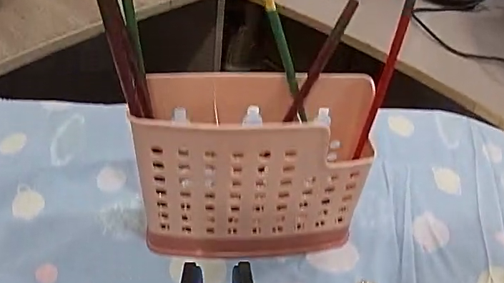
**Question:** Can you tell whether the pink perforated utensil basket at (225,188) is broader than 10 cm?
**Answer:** Yep

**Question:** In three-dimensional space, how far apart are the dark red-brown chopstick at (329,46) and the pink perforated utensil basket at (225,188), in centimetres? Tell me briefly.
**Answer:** The distance is about 13.3 cm.

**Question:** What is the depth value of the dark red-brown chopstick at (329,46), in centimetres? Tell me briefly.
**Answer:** Maybe 31.6 cm.

